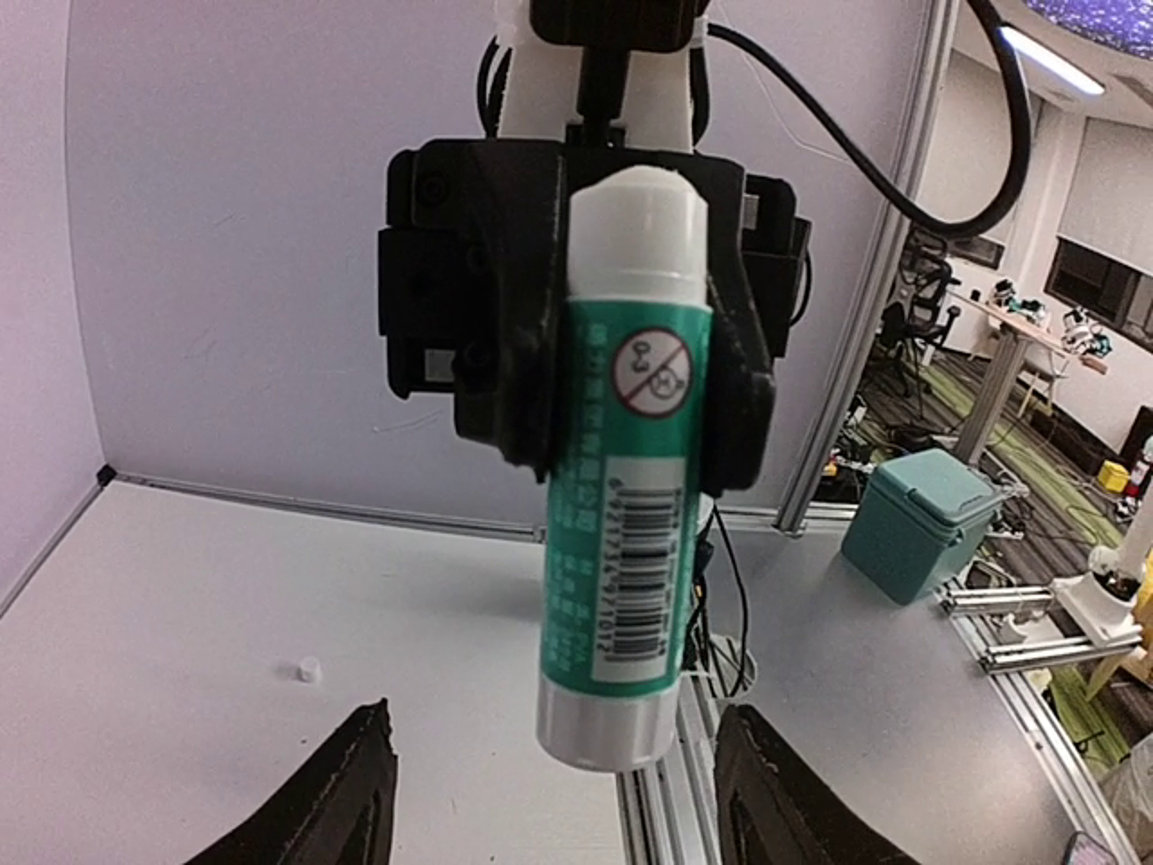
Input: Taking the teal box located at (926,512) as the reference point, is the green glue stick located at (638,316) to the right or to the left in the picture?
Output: left
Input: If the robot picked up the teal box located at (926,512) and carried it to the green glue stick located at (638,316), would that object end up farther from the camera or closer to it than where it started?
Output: closer
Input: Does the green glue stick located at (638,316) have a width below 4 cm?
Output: yes
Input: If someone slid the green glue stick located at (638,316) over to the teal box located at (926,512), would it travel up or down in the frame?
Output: down
